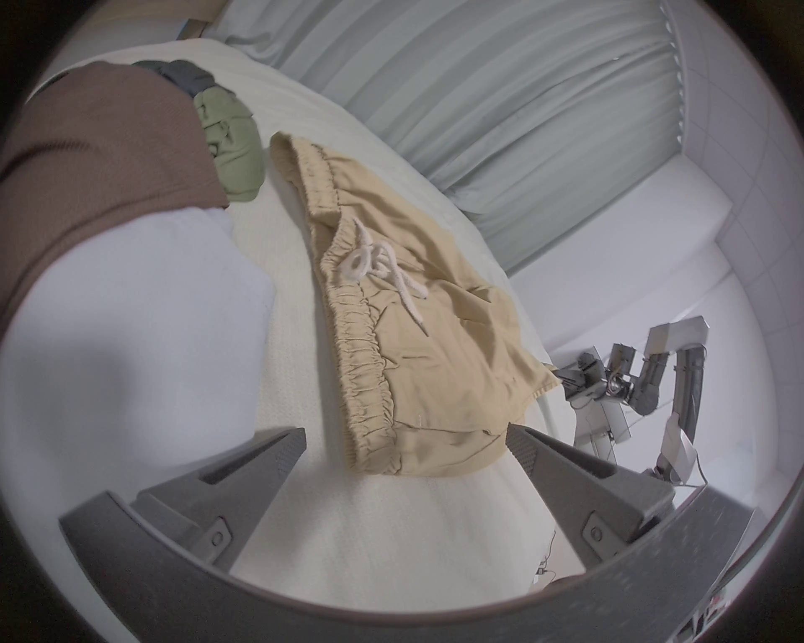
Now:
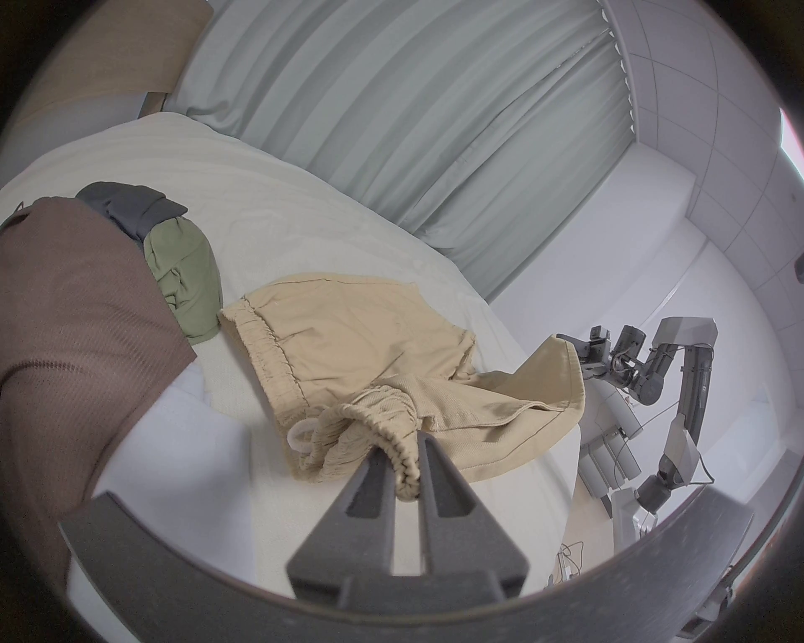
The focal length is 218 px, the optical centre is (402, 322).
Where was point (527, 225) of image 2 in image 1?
[559, 207]
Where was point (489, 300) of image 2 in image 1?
[509, 274]
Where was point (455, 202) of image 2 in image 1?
[491, 167]
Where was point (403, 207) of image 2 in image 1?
[438, 162]
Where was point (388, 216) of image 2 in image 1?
[421, 169]
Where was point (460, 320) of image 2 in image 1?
[486, 276]
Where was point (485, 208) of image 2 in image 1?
[520, 179]
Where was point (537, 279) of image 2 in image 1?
[559, 264]
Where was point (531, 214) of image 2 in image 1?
[564, 196]
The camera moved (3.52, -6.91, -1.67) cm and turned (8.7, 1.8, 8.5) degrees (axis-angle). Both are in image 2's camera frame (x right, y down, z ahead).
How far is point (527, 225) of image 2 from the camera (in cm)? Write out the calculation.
Match in image 1: (559, 207)
Lens distortion: too large to triangulate
Estimated depth ~ 164.8 cm
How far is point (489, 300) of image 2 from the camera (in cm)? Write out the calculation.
Match in image 1: (509, 274)
Lens distortion: too large to triangulate
Estimated depth ~ 225.7 cm
